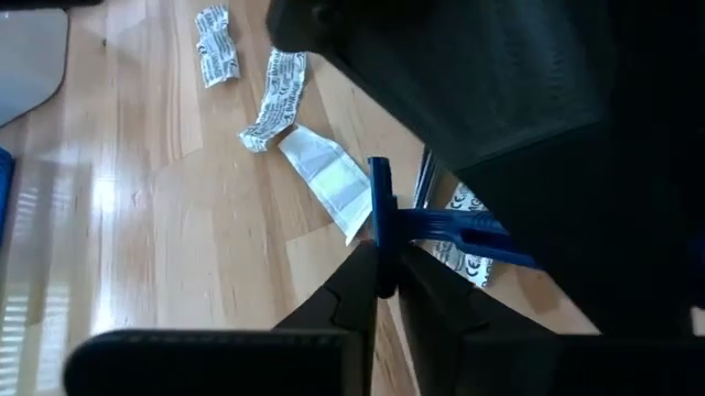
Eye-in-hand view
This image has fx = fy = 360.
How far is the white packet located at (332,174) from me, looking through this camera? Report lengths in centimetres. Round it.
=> 20 cm
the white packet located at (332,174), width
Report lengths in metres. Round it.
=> 0.03 m
